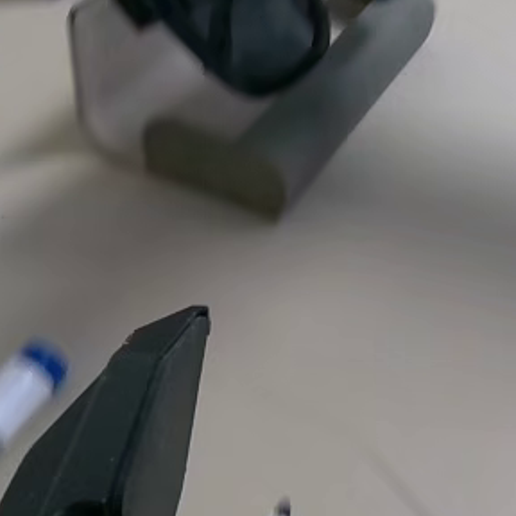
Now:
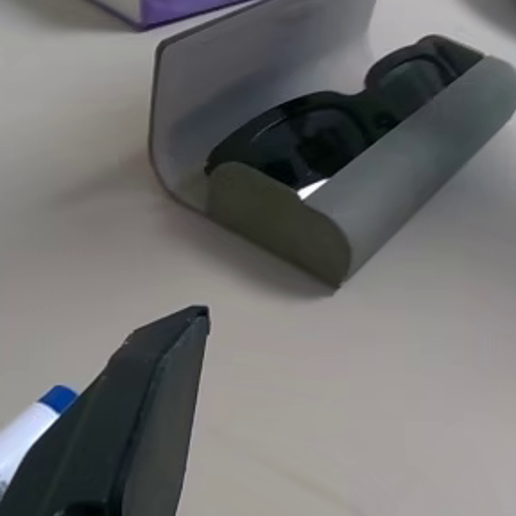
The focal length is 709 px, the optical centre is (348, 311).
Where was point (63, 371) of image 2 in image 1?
[32, 328]
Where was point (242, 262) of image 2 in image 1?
[186, 208]
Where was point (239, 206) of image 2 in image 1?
[175, 156]
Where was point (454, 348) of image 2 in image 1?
[393, 260]
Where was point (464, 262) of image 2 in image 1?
[396, 180]
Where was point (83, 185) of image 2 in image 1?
[23, 156]
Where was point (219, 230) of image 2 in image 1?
[160, 181]
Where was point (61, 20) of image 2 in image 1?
out of view
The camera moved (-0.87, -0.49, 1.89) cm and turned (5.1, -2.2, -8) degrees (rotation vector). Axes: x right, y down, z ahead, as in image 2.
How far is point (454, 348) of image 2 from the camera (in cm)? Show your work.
Same point in image 1: (393, 260)
Lens distortion: small
With the camera's turn undone = (393, 260) rotated by (-5.1, 2.2, 8) degrees = (422, 332)
Shift in x = 422 − 454 = -32 px
Pixels from centre = 422 − 348 = 74 px
Depth = (focal length × move right − pixels from centre × move ahead) / shift = (709 × (-0.87) − 74 × 1.89) / (-32) = (-616.83 − 139.86) / (-32) = -756.69 / (-32) = 23.6 cm
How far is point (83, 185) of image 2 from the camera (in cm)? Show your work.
Same point in image 1: (23, 156)
Lens distortion: small
With the camera's turn undone = (23, 156) rotated by (-5.1, 2.2, 8) degrees = (80, 183)
Shift in x = 80 − 83 = -3 px, too small to triangulate
Estimated depth ≈ 26.0 cm
